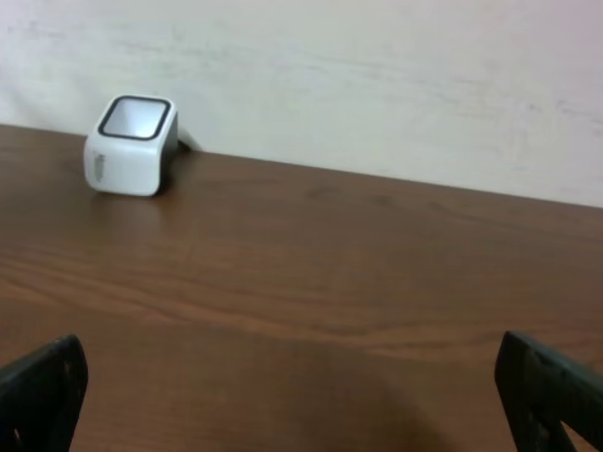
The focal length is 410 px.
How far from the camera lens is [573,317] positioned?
0.392 meters

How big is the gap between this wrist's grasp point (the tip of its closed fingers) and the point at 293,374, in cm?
21.1

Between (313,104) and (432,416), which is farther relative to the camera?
(313,104)

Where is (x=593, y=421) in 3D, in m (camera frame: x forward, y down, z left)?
(0.070, 0.033, -0.049)

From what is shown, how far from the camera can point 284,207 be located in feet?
1.640

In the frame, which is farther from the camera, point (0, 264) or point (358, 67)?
point (358, 67)

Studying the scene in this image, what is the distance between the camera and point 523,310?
1.283 feet

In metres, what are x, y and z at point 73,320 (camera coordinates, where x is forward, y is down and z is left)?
(0.306, 0.073, 0.176)

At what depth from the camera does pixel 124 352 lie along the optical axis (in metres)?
0.288

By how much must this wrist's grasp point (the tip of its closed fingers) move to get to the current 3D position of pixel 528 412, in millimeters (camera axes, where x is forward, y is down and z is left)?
(-8, 5, -52)

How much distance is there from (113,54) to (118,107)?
0.111 meters

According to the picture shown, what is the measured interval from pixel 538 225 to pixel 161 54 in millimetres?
556

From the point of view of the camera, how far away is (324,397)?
28.0cm

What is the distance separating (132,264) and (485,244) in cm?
39.1

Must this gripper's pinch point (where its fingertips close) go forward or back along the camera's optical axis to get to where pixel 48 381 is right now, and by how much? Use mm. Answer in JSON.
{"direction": "back", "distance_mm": 18}

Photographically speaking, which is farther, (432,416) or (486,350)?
(486,350)

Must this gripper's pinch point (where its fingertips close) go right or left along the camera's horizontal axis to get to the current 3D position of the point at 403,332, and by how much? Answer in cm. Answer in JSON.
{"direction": "right", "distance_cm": 8.9}

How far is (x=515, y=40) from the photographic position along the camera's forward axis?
51.8 centimetres

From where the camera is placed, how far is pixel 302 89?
0.559 meters

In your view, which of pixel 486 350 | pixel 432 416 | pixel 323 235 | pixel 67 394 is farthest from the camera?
pixel 323 235

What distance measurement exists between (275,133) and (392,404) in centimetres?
41.5

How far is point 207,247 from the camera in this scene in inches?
16.08

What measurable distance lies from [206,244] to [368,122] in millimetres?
301

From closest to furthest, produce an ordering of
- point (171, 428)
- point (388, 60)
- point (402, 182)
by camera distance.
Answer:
point (171, 428) < point (388, 60) < point (402, 182)

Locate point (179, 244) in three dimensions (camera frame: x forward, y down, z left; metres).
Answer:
(0.408, 0.018, 0.124)

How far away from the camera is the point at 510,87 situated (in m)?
0.546

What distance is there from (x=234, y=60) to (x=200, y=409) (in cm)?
44.6
